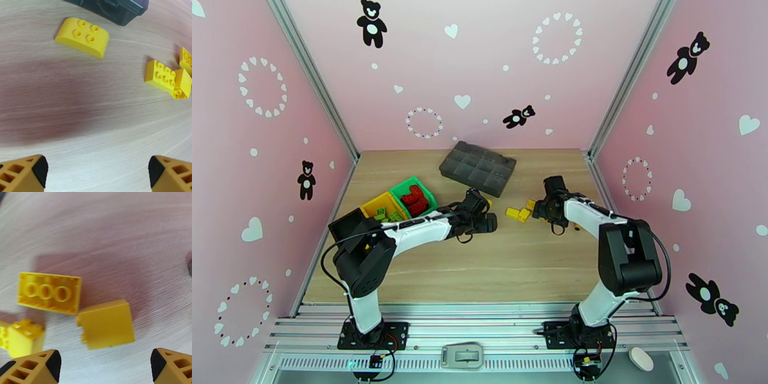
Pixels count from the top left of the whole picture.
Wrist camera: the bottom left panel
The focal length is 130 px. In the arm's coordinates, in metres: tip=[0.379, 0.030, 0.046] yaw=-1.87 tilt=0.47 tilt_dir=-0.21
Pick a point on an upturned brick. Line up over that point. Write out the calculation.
Upturned brick: at (48, 293)
Spot straight below the gripper: (108, 339)
Gap right in the picture ~ -0.051 m
Gap up in the picture ~ 0.047 m
Picture right, in the arm's axes = (cos(yaw), sin(yaw)) = (cos(-1.87), sin(-1.87)) = (-0.295, -0.956)
Picture up, in the arm's axes = (-sin(yaw), cos(yaw)) = (0.956, -0.295)
Move = gap right * picture right + gap up * picture up = -0.051 * (-0.295, -0.956) + 0.047 * (0.956, -0.295) = (0.060, 0.035) m
Target = tip + move = (0.379, 0.030) + (0.060, 0.035) = (0.439, 0.065) m
Length of the move = sqrt(0.060**2 + 0.035**2) = 0.069 m
Lined up before the move (within 0.02 m)? 0.069 >= 0.02, so no
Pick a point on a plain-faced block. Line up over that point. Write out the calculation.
Plain-faced block: at (107, 325)
Spot straight below the gripper: (108, 339)
Gap right in the picture ~ 0.000 m
Gap up in the picture ~ 0.023 m
Picture right, in the arm's axes = (cos(yaw), sin(yaw)) = (cos(-1.87), sin(-1.87)) = (-0.295, -0.956)
Picture up, in the arm's axes = (-sin(yaw), cos(yaw)) = (0.956, -0.295)
Move = gap right * picture right + gap up * picture up = 0.000 * (-0.295, -0.956) + 0.023 * (0.956, -0.295) = (0.022, -0.007) m
Target = tip + move = (0.379, 0.030) + (0.022, -0.007) = (0.401, 0.023) m
Length of the move = sqrt(0.022**2 + (-0.007)**2) = 0.023 m
Lined up before the move (within 0.02 m)? 0.023 >= 0.02, so no
